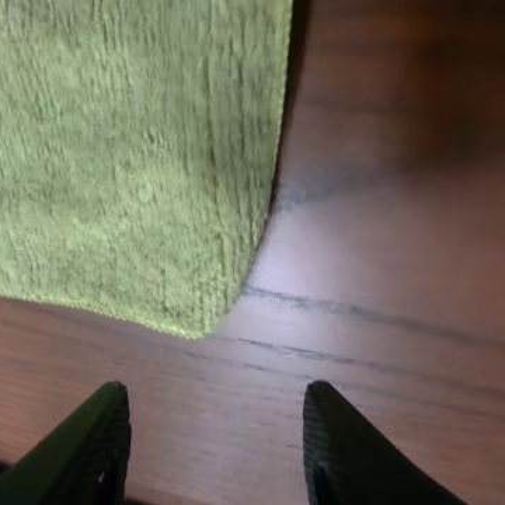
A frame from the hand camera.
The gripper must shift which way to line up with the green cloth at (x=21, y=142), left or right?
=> left
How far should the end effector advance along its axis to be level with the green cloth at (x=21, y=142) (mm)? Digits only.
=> 90
